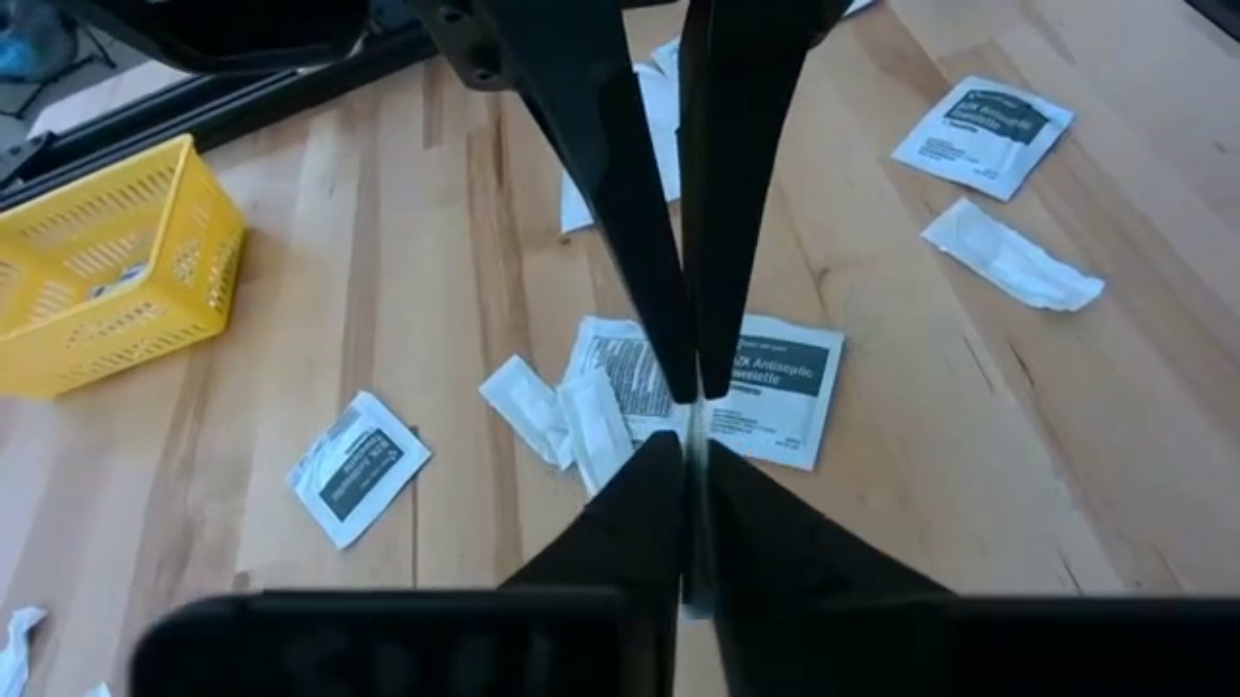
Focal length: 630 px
viewer distance to the small thin white packet seen at (965, 233): 23.6 cm
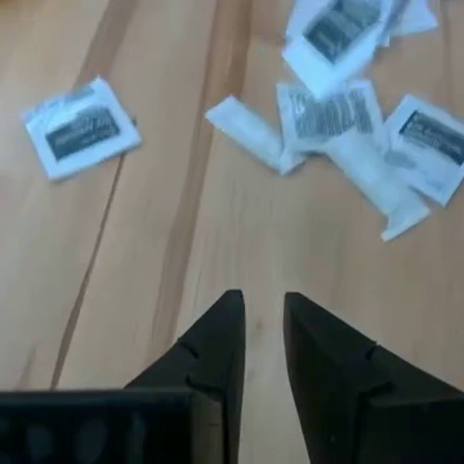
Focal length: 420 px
viewer distance to the small white printed packet seen at (231, 116): 23.2 cm
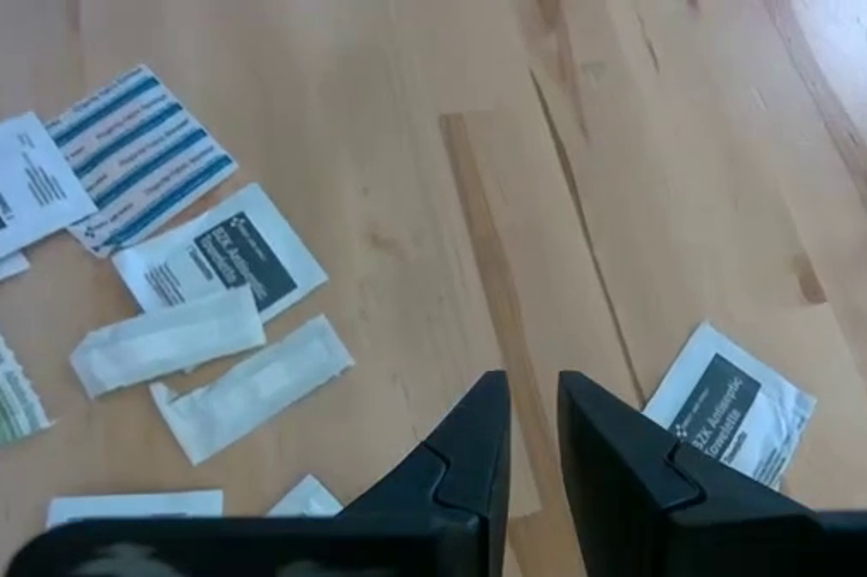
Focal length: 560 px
viewer distance to the small white packet seen at (237, 248): 20.0 cm
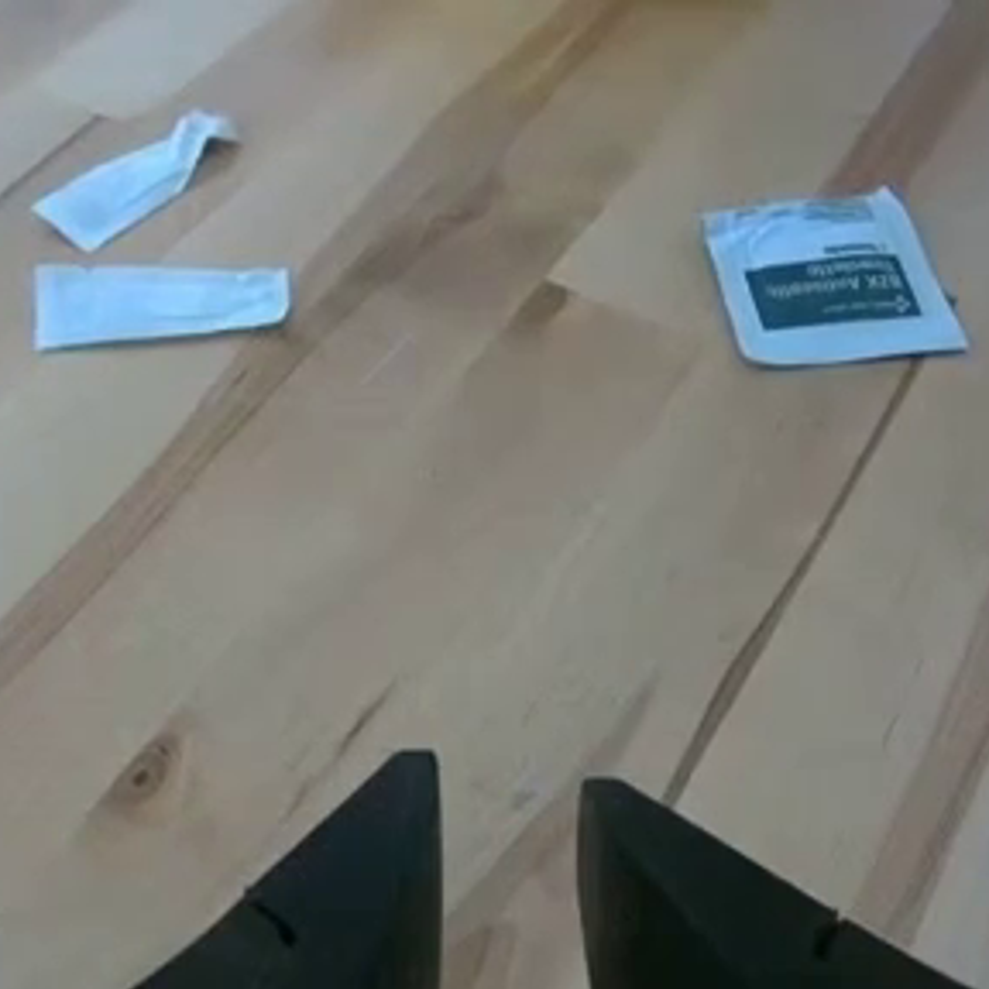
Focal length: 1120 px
viewer distance to the white packet seen at (836, 297): 25.9 cm
